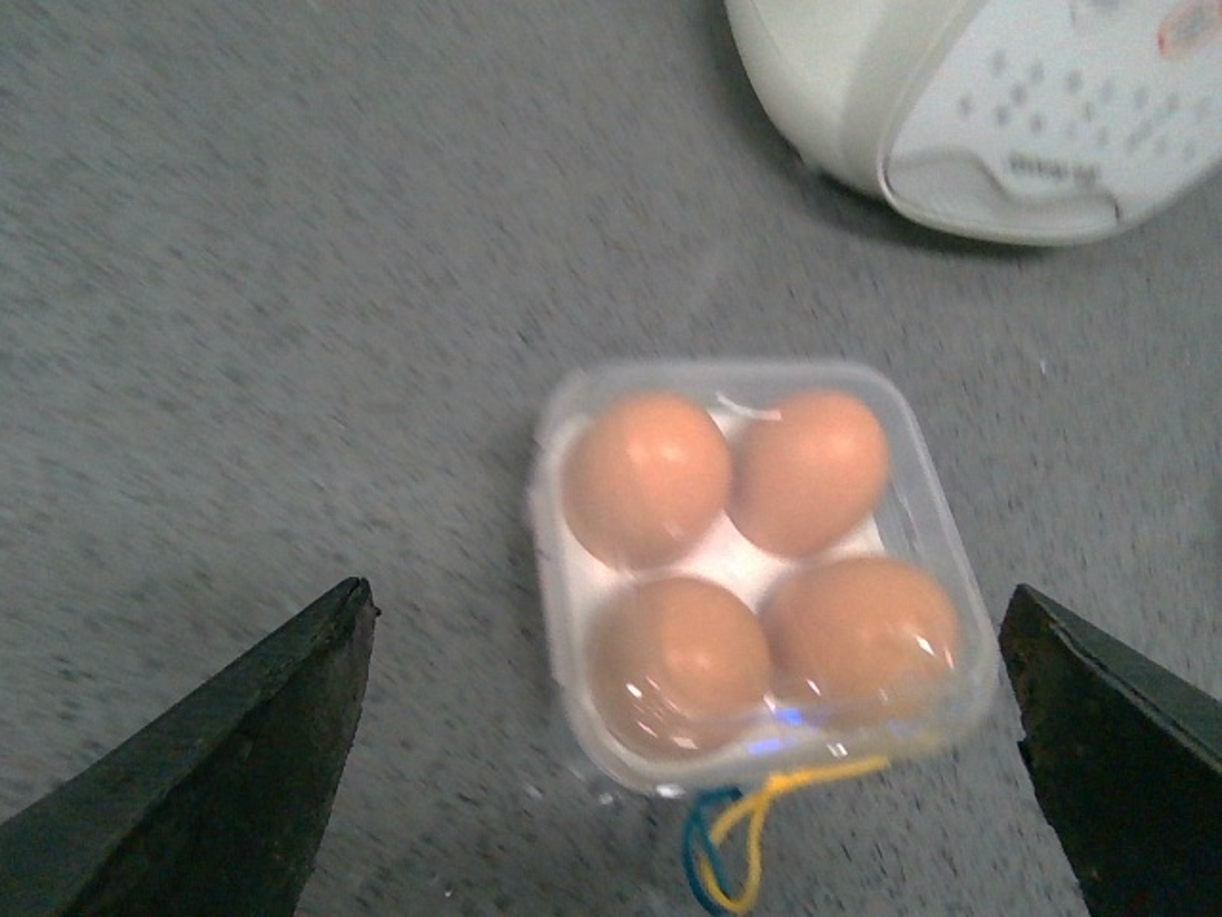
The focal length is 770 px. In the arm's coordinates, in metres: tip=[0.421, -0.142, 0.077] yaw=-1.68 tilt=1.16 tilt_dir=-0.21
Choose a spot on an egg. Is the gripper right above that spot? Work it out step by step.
Egg: at (648, 480)
Where the gripper would land: (534, 794)
Error right in the picture ≈ 0.010 m
Error up in the picture ≈ 0.055 m
Picture right, in the arm's axes = (cos(yaw), sin(yaw)) = (cos(-1.68), sin(-1.68)) = (-0.109, -0.994)
Picture up, in the arm's axes = (-sin(yaw), cos(yaw)) = (0.994, -0.109)
Move = error right × picture right + error up × picture up = 0.010 × (-0.109, -0.994) + 0.055 × (0.994, -0.109) = (0.054, -0.016) m
New position = tip + move = (0.421, -0.142) + (0.054, -0.016) = (0.475, -0.158) m
Distance to move = √(0.054² + (-0.016)²) = 0.056 m
Lined up (within 0.02 m)? 0.056 ≥ 0.02, so no
